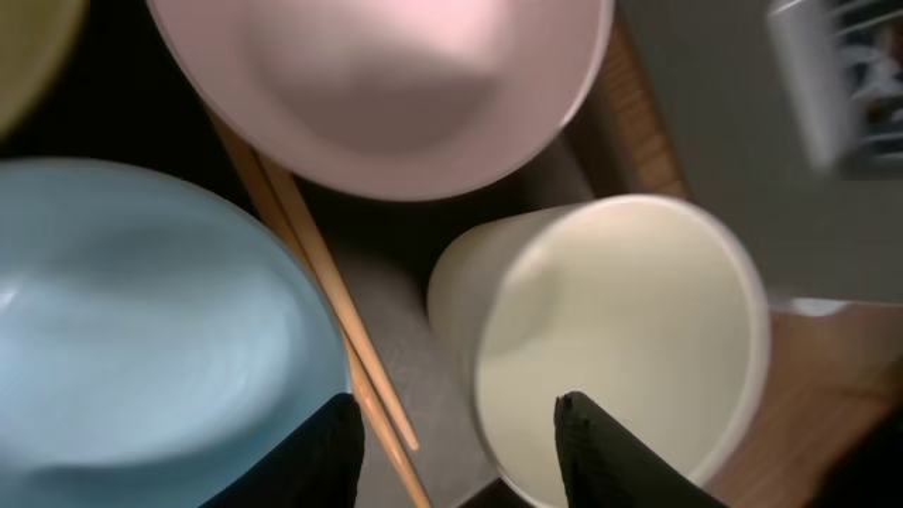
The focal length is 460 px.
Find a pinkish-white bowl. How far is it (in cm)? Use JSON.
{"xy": [381, 83], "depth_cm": 16.0}
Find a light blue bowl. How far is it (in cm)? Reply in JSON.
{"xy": [141, 337], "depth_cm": 14.4}
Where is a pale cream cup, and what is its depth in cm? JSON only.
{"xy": [621, 353], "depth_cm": 14.7}
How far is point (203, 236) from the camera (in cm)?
13.9
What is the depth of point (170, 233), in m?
0.137
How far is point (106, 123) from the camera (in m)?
0.139
